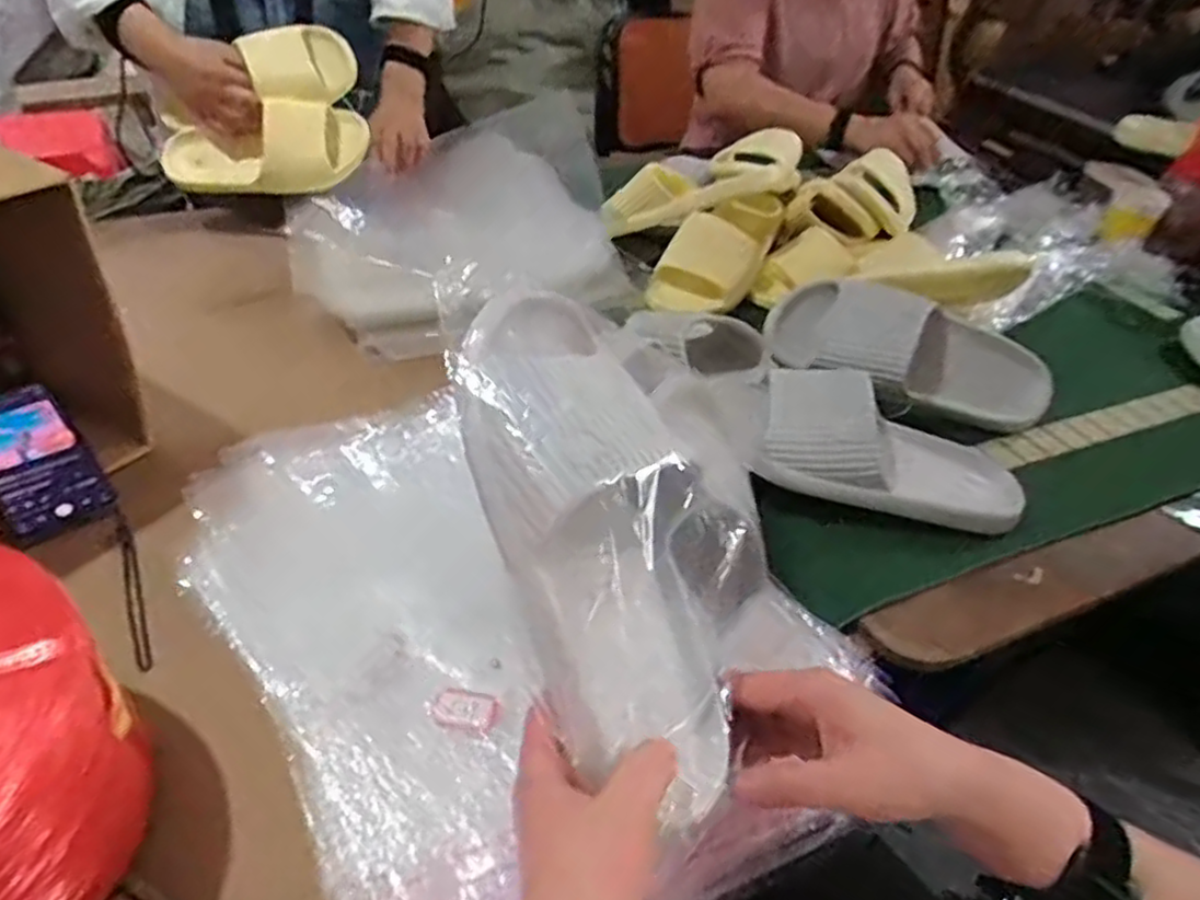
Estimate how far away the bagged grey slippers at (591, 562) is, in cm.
42.6
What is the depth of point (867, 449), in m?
0.630
